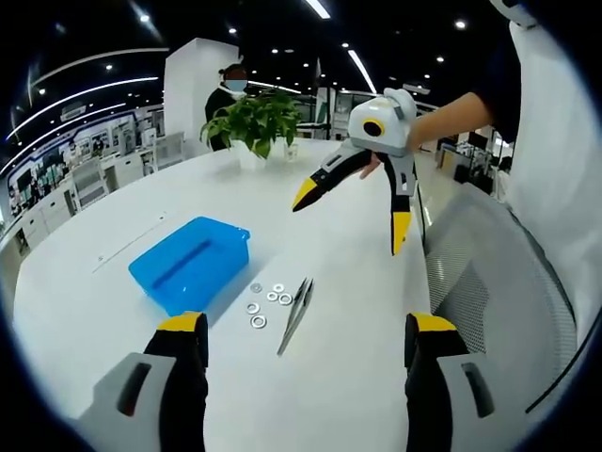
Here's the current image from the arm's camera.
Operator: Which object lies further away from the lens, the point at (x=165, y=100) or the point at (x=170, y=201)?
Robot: Looks like the point at (x=165, y=100).
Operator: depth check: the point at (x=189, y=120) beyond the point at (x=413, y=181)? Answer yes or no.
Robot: Yes.
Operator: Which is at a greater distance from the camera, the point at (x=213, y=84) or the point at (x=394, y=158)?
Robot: I'd go with the point at (x=213, y=84).
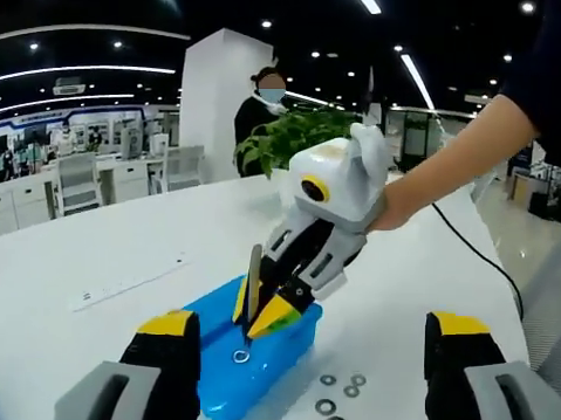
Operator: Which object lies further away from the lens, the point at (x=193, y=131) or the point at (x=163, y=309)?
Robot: Looks like the point at (x=193, y=131).
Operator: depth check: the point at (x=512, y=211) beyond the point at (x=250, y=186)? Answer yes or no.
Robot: Yes.
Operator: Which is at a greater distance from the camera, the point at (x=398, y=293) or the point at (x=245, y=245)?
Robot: I'd go with the point at (x=245, y=245).
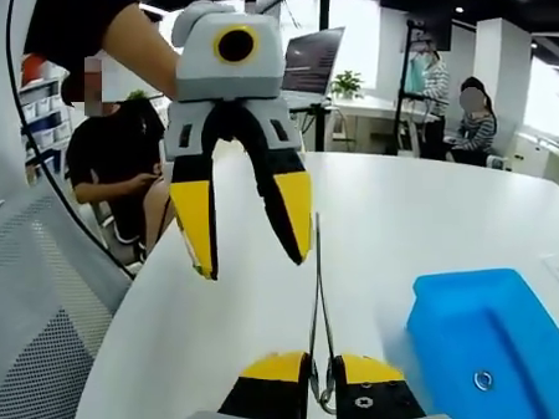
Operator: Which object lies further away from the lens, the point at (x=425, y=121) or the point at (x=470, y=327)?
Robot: Looks like the point at (x=425, y=121).
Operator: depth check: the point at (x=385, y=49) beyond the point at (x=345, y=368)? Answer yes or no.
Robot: Yes.
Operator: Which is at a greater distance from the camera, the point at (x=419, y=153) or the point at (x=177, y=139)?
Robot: I'd go with the point at (x=419, y=153).
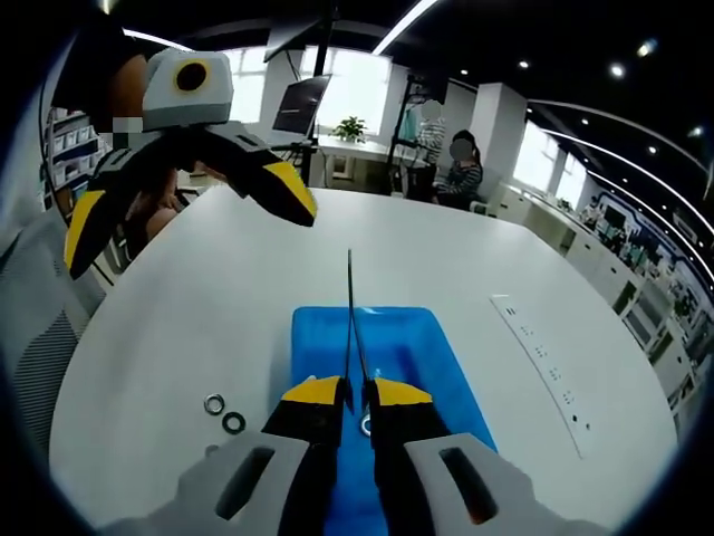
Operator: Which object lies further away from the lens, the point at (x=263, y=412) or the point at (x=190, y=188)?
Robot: Looks like the point at (x=190, y=188).
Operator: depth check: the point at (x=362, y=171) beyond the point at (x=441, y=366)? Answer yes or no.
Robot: Yes.
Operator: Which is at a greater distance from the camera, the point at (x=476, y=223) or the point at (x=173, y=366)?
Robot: I'd go with the point at (x=476, y=223).
